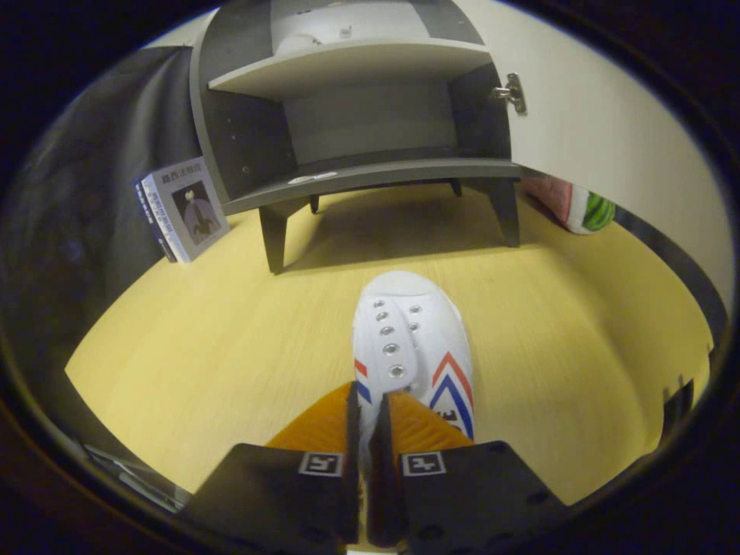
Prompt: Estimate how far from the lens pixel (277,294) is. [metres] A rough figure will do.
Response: 0.29 m

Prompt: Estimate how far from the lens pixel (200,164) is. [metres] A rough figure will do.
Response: 0.44 m

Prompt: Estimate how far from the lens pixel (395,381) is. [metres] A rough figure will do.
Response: 0.13 m

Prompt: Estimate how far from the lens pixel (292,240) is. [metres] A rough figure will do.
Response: 0.42 m

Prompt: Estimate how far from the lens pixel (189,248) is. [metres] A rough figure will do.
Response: 0.45 m

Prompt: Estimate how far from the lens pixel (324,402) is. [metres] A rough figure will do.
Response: 0.12 m

